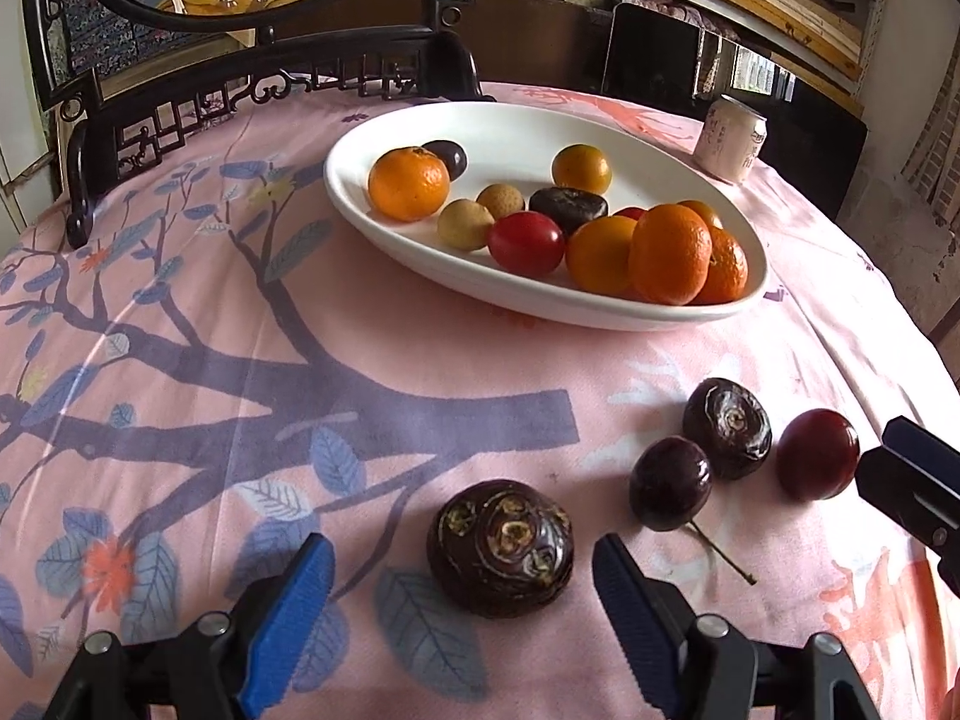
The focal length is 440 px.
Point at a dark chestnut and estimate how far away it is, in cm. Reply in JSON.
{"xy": [498, 544], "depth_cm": 10.7}
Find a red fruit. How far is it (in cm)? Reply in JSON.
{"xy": [816, 455], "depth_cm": 12.8}
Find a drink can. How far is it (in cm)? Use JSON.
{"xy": [734, 133], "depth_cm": 29.0}
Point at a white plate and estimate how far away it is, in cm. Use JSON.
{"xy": [510, 142], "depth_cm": 27.0}
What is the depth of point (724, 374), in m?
0.18
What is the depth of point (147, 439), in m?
0.13
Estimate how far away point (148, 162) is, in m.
0.26
